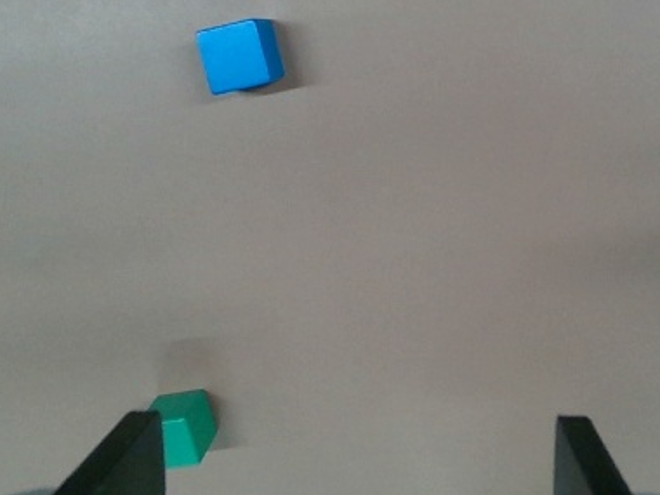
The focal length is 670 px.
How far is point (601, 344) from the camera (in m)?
0.603
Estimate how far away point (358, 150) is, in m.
0.571
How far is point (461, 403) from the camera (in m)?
0.625
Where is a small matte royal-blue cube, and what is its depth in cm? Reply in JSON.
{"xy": [242, 59], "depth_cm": 51.1}
